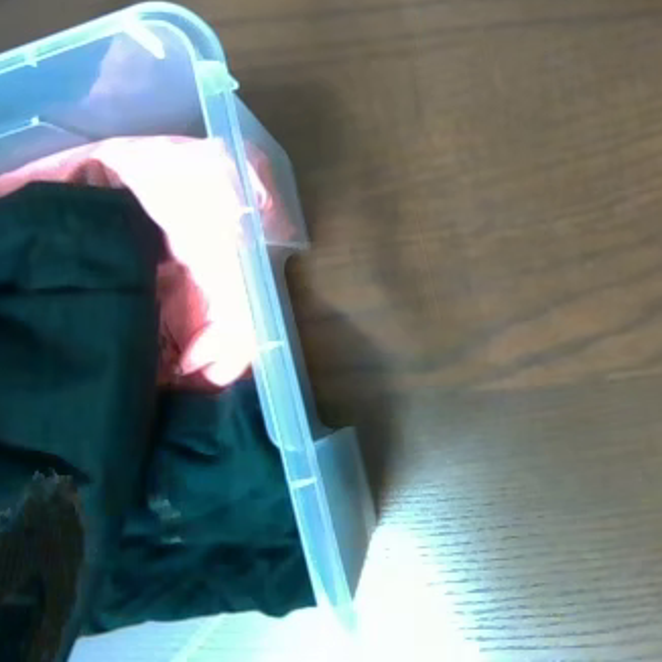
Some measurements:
so is the pink garment seen at 177,171 left of the tool tip or what
Write 1 for yes and 0 for no.
1
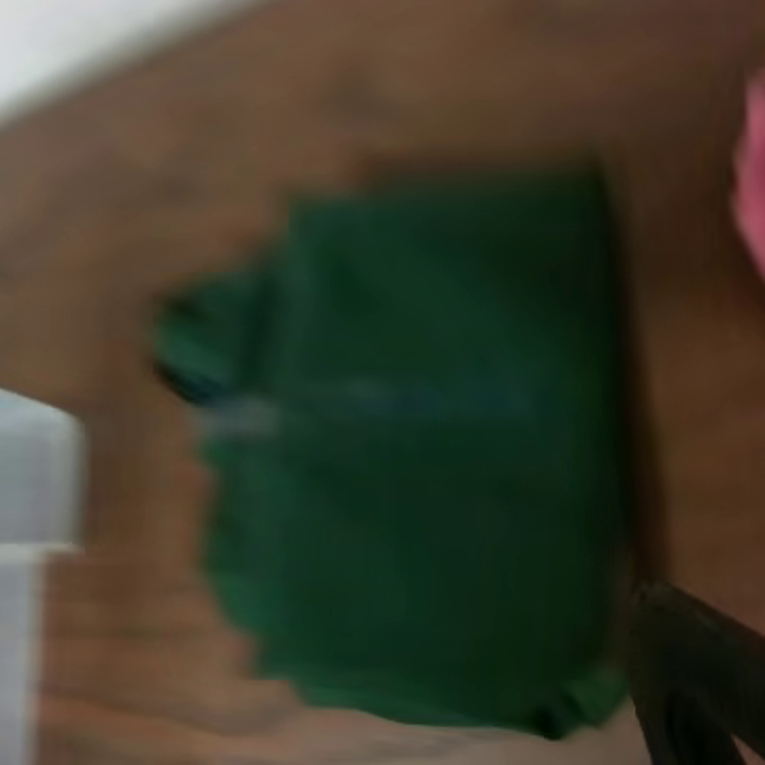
so is the green garment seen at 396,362 left of the tool tip or what
Write 1 for yes and 0 for no.
0
